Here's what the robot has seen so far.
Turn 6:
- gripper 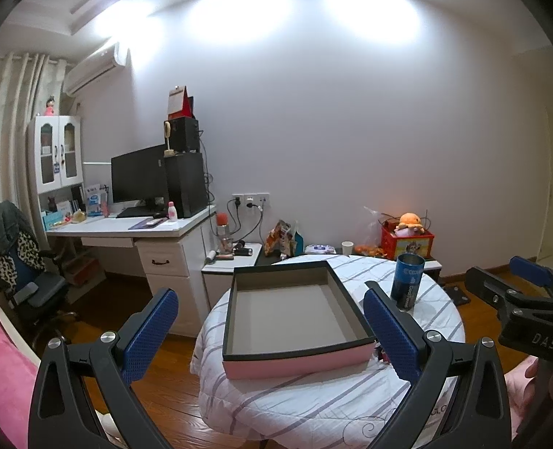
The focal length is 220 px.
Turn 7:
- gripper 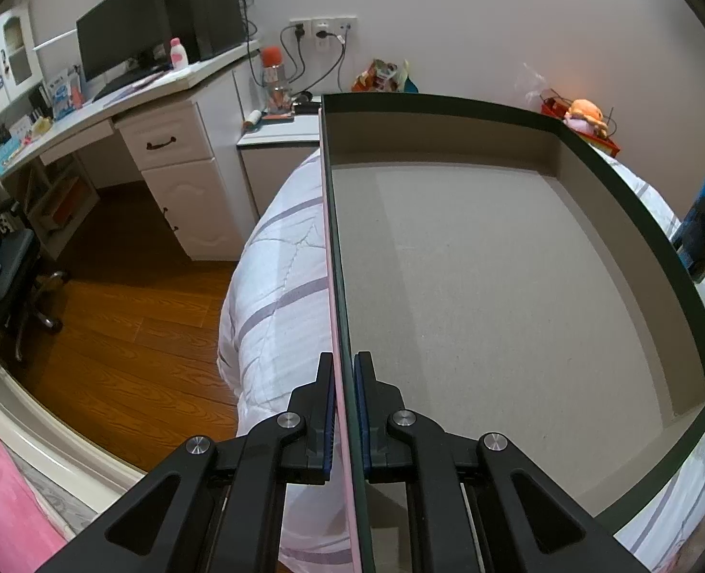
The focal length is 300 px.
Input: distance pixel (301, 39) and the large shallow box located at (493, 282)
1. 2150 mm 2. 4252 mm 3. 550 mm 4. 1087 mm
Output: 4
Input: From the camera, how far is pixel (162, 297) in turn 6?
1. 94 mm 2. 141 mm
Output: 1
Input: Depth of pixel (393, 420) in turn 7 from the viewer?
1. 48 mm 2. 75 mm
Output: 2
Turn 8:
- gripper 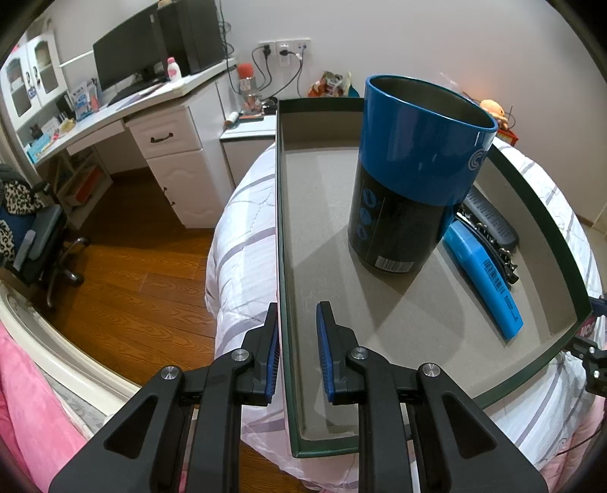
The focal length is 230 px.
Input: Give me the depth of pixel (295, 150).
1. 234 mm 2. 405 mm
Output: 1
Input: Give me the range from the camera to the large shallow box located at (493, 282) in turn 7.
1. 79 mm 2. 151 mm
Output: 2
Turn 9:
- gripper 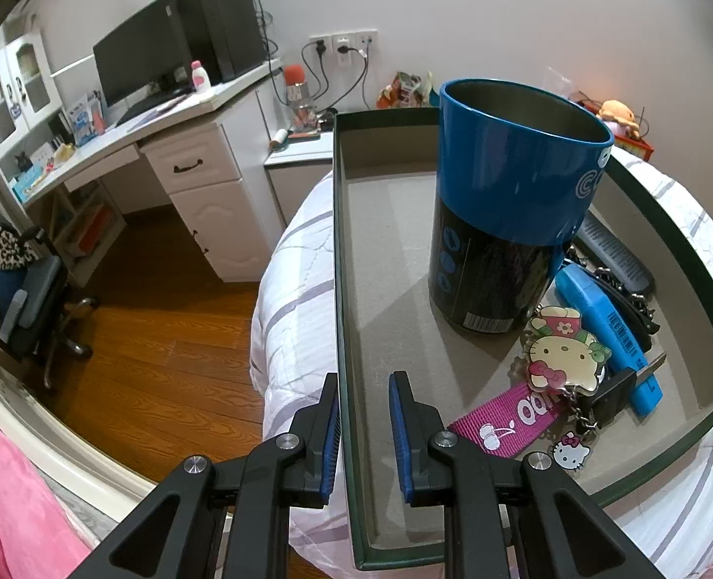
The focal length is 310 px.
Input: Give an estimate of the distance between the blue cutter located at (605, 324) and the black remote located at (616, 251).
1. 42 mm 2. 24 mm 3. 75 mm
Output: 3
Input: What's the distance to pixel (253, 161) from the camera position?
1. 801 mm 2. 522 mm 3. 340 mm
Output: 1
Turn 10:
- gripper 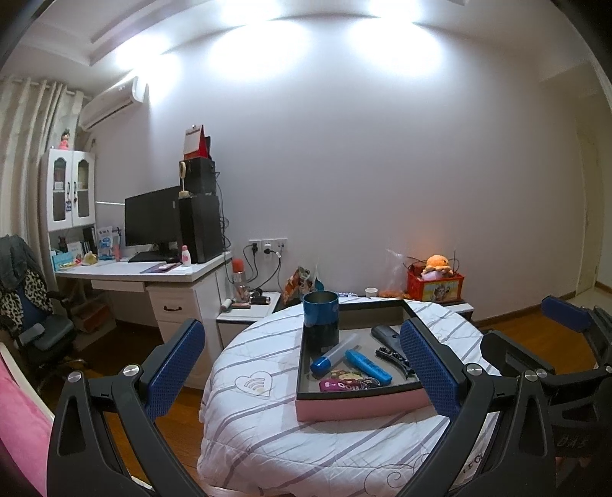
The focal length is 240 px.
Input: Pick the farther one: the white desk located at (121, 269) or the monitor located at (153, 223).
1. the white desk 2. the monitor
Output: 2
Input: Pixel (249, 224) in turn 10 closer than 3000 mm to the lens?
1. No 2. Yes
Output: 2
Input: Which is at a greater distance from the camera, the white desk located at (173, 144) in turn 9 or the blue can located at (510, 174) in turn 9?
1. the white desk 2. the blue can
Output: 1
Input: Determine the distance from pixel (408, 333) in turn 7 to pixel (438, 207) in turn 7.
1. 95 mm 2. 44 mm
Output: 1
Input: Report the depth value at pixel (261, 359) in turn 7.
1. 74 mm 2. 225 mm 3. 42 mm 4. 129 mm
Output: 4
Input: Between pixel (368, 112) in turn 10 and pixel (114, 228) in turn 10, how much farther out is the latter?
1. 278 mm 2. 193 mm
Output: 1
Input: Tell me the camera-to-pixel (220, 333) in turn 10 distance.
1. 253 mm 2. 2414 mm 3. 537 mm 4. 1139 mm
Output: 4
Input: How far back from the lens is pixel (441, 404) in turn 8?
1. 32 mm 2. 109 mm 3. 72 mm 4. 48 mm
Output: 4
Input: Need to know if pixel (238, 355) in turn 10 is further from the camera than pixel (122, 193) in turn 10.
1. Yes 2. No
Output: 2
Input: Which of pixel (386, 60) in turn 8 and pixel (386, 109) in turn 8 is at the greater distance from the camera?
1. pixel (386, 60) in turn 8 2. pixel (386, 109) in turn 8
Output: 1
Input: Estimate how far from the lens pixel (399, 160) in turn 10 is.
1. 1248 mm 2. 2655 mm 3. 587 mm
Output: 1
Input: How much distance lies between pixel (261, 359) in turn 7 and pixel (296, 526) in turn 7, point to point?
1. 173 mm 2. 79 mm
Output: 2
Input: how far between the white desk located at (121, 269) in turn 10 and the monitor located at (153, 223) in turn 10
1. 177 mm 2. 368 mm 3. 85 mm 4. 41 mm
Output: 2
